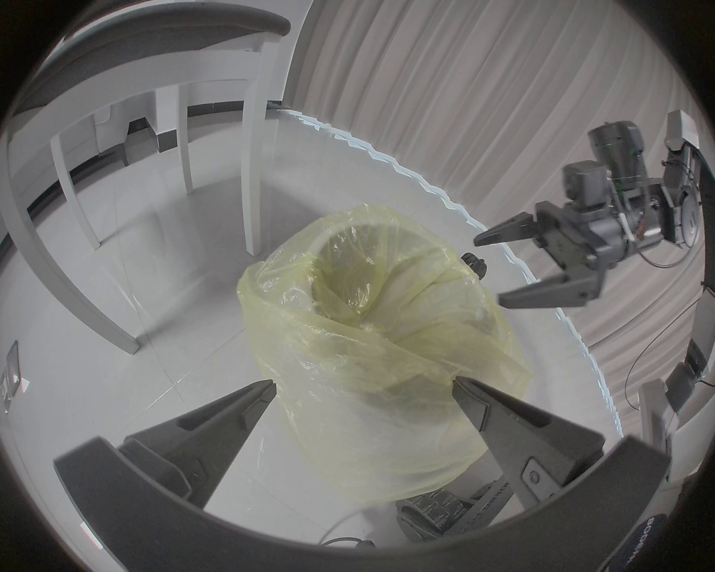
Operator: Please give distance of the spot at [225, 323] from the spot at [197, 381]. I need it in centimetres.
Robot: Looks like 11.8 centimetres.
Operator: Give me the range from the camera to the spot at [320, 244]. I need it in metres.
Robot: Close to 0.177 metres.
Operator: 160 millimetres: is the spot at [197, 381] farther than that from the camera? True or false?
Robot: True
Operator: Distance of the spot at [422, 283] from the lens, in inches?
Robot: Around 10.7 inches.
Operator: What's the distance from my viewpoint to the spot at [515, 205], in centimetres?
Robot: I'd say 89.9 centimetres.
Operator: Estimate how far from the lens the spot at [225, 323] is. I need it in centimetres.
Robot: 31.9 centimetres from the camera.
